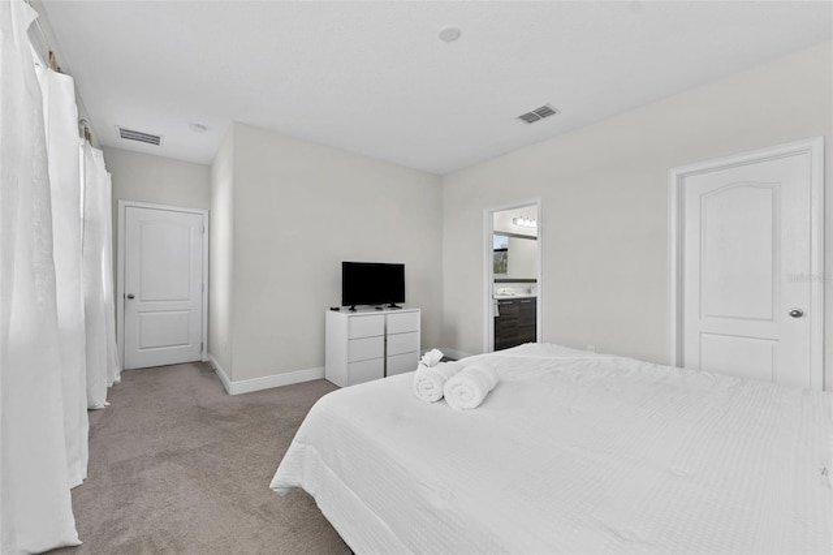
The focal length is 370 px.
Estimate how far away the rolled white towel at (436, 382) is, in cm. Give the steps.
Edges: (416, 370), (461, 370)
Actual size ≈ 20.4 cm
Size in pixels = 461 − 416 = 45 px
Distance = focal length × actual size ÷ size in pixels = 370 × 20.4 ÷ 45 = 167.7 cm
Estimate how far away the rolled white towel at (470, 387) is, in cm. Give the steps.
Edges: (443, 385), (496, 385)
Actual size ≈ 22.6 cm
Size in pixels = 496 − 443 = 53 px
Distance = focal length × actual size ÷ size in pixels = 370 × 22.6 ÷ 53 = 157.8 cm
